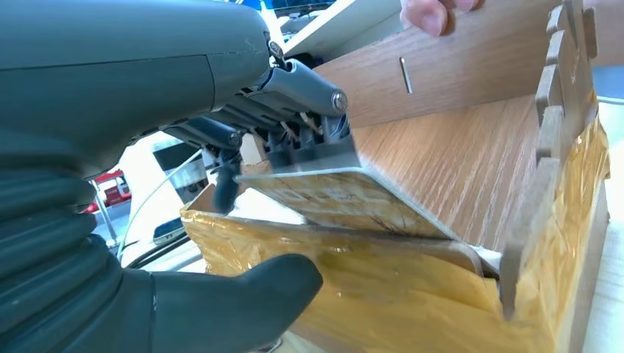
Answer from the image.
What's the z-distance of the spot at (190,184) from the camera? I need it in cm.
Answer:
62.9 centimetres
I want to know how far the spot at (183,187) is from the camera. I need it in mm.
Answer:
628 millimetres
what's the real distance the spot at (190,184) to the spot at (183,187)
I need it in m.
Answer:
0.015 metres
